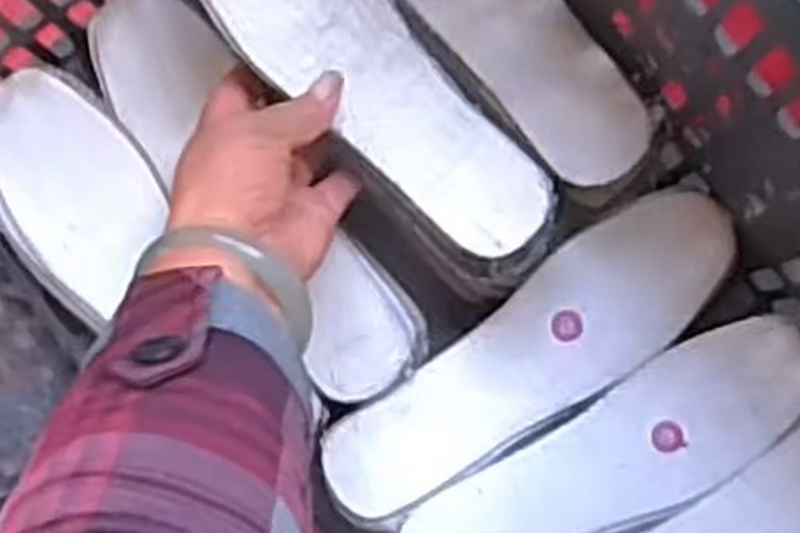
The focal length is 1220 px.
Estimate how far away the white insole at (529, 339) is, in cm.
60.6
